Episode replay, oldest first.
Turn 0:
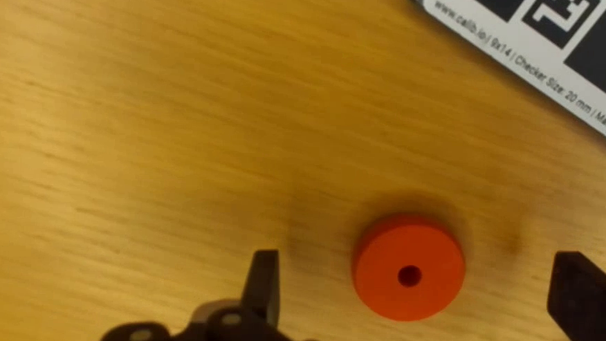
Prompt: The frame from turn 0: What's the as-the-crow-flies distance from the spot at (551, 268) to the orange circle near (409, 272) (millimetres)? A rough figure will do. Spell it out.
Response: Fifty millimetres.

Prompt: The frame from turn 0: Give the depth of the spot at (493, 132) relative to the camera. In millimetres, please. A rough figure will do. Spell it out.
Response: One hundred fifty-five millimetres.

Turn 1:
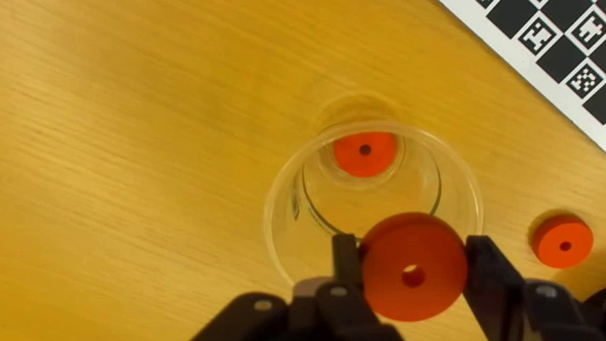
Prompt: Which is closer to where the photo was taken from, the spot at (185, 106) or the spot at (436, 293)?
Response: The spot at (436, 293).

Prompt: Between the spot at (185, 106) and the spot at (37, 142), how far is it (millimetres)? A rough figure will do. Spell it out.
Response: Ninety-nine millimetres.

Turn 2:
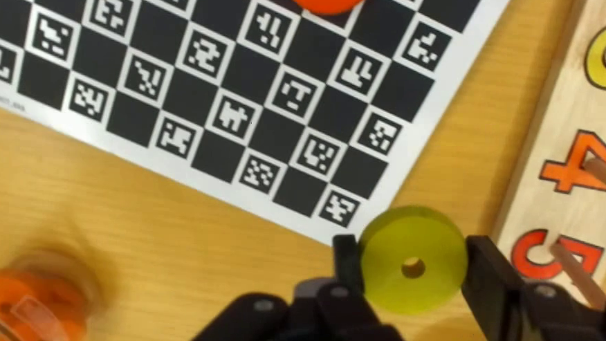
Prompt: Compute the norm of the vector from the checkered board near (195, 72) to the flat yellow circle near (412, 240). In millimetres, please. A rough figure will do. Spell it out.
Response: One hundred seventeen millimetres.

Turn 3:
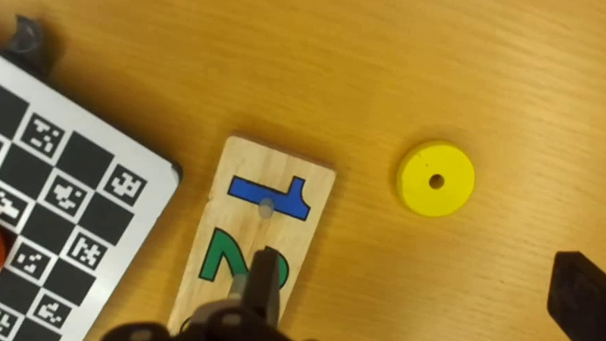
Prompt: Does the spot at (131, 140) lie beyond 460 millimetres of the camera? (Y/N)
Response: N.

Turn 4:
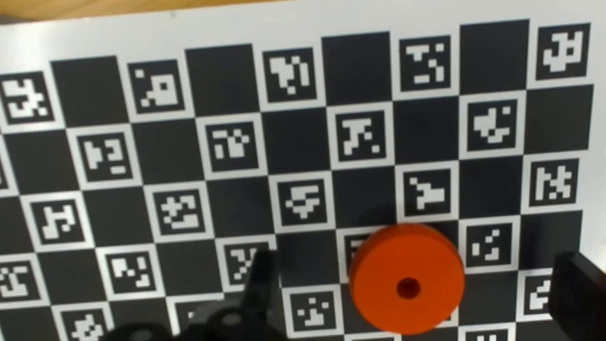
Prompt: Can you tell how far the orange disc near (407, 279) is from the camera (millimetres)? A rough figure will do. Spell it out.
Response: One hundred sixty-five millimetres.

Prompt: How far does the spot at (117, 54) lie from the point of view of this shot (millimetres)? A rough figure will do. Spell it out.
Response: One hundred fifty-four millimetres.

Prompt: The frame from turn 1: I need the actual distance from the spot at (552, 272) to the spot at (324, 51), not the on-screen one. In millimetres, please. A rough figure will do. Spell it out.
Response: Two hundred twenty millimetres.

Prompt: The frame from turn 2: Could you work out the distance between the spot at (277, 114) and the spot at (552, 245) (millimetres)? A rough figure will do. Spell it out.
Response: One hundred thirty-nine millimetres.

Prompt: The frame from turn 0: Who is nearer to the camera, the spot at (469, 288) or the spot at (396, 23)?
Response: The spot at (396, 23).

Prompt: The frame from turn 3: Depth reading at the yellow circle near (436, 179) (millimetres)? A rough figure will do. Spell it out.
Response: Two hundred forty-six millimetres.

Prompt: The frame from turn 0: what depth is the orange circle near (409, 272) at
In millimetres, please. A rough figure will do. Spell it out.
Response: One hundred sixty-three millimetres.

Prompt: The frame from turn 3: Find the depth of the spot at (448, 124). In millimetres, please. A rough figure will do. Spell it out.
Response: Two hundred forty-five millimetres.

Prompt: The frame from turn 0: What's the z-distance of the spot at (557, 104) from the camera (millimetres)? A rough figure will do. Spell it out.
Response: One hundred fifty-two millimetres.

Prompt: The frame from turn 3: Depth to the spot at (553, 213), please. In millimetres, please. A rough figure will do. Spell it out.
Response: Two hundred fifty-six millimetres.

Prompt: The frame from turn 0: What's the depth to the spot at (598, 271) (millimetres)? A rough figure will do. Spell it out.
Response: One hundred thirty-five millimetres.

